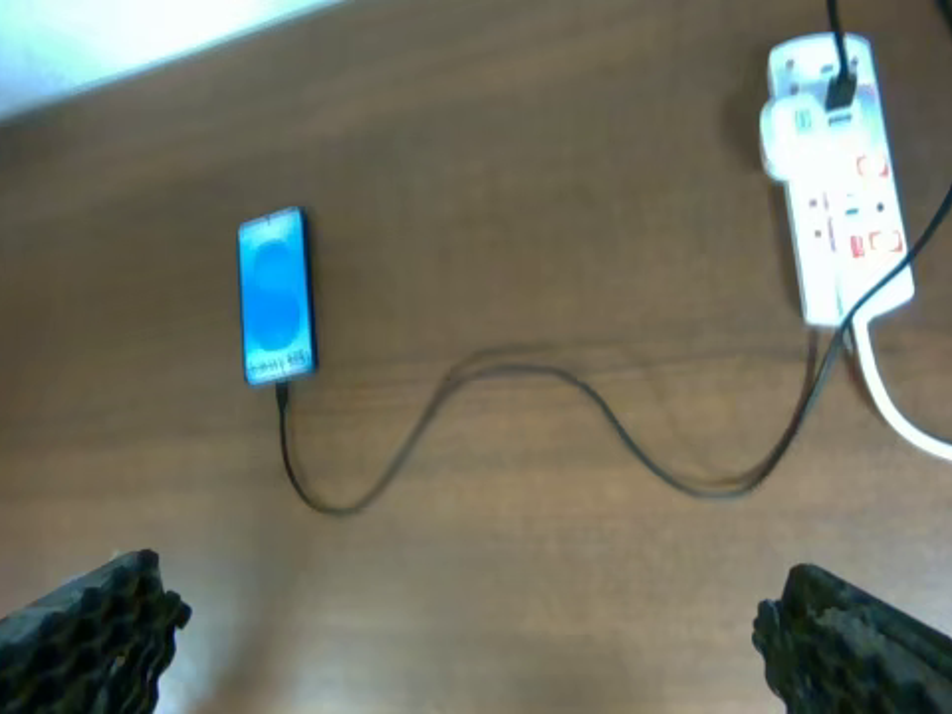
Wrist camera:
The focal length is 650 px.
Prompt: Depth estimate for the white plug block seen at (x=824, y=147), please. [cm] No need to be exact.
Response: 42 centimetres.

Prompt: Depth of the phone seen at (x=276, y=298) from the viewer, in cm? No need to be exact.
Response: 59 centimetres.

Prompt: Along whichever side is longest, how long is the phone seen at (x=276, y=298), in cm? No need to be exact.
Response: 16 centimetres.

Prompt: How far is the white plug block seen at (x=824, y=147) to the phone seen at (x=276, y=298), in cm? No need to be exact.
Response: 46 centimetres.

